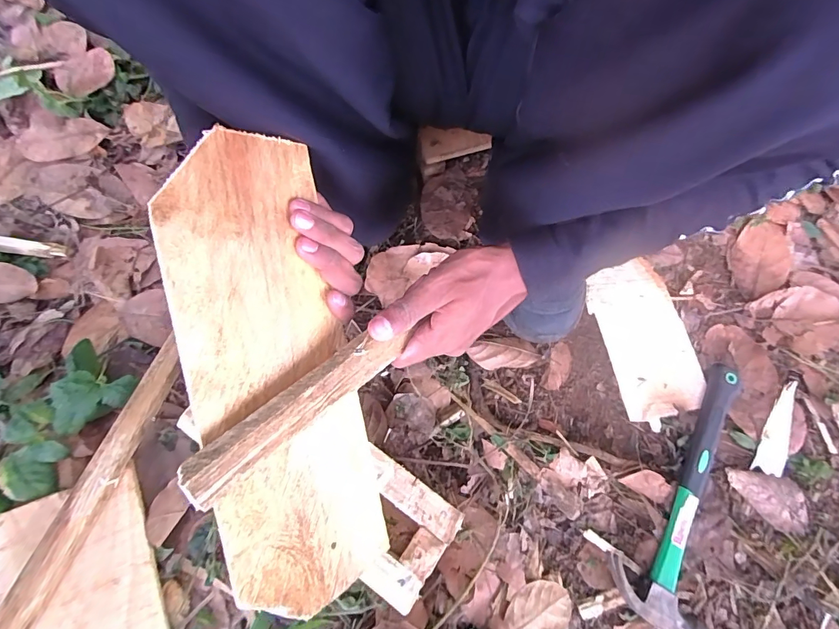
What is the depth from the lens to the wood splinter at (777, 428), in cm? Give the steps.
Edges: (796, 379), (764, 474)
Physical size across the line of sight: about 10.7 cm
Apparent size = sqrt((796 - 764)^2 + (474 - 379)^2) = 100 px
Focal length: about 420 px
Depth = focal length * physical size / apparent size = 420 * 10.7 / 100 = 44.9 cm
